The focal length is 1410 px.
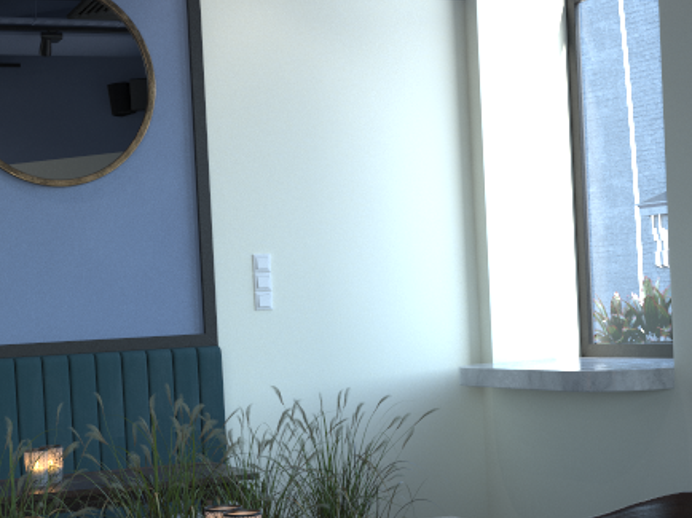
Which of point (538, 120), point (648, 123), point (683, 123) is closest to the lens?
point (683, 123)

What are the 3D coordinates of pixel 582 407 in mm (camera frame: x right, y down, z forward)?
(973, 614, 5880)

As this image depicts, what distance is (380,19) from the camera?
21.3 feet

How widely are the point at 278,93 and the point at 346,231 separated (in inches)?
26.9

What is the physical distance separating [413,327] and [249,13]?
1.58 metres

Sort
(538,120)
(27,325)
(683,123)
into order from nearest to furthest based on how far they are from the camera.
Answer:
1. (683,123)
2. (27,325)
3. (538,120)

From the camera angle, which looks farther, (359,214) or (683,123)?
(359,214)

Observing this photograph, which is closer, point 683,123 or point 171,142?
point 683,123

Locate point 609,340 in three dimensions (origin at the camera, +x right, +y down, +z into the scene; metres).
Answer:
(1.20, 0.38, 6.55)

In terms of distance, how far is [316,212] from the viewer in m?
6.30

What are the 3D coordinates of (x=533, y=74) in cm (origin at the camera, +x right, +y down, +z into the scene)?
(86, -85, 669)

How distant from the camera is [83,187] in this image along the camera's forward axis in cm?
586

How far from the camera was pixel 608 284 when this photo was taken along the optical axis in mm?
6551

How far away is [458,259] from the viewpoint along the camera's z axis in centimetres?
659

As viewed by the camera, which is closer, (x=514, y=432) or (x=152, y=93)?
(x=152, y=93)

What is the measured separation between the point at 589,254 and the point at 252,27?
1.88 meters

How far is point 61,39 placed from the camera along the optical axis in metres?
5.85

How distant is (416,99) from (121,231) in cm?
154

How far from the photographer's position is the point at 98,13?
19.4 ft

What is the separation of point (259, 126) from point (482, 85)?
3.55 feet

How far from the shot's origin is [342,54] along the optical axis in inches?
252

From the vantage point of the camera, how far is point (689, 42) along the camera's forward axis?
5.24 meters

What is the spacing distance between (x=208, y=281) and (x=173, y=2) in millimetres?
1196
